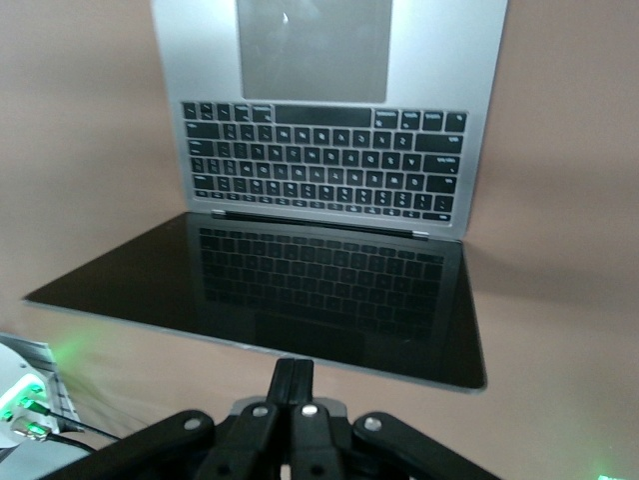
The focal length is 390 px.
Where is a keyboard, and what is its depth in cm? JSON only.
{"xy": [386, 162], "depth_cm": 35.9}
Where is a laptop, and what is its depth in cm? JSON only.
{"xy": [329, 117], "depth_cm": 35.5}
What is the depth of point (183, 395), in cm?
59.4
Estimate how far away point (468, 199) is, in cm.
35.5
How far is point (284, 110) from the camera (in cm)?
36.2
